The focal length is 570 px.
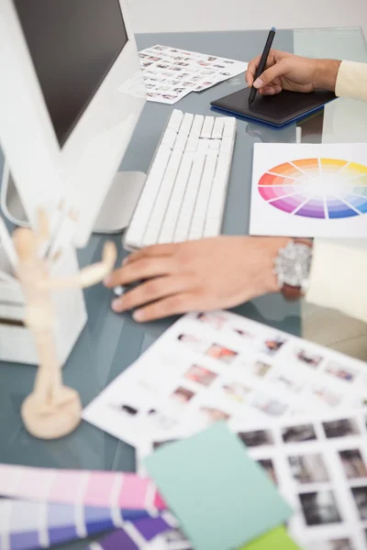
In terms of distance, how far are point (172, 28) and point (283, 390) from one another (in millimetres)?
3172

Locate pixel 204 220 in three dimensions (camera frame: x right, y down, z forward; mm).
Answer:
(33, -88, 912)

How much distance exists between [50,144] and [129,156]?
1.59 ft

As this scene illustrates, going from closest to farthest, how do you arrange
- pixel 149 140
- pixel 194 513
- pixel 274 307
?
pixel 194 513 < pixel 274 307 < pixel 149 140

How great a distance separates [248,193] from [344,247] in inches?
11.5

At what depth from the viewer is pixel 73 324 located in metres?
0.72

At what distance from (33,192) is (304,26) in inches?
122

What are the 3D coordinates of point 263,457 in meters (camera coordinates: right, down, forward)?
(0.08, 0.18, 0.57)

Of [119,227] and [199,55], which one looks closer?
[119,227]

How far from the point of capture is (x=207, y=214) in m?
0.93

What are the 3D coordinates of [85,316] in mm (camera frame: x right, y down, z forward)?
(-131, 56, 763)

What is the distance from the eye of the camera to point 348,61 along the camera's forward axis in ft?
4.63

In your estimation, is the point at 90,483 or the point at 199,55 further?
the point at 199,55

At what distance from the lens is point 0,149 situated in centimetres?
126

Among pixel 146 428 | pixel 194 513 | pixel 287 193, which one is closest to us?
pixel 194 513

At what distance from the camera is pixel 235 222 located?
96 centimetres

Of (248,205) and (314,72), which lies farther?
(314,72)

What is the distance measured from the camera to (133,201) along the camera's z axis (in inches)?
38.6

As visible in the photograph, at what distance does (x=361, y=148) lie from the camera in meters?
1.15

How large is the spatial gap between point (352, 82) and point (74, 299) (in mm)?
992

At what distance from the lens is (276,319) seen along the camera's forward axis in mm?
771

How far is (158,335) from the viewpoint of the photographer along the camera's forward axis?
0.75 m

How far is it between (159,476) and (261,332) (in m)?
0.25
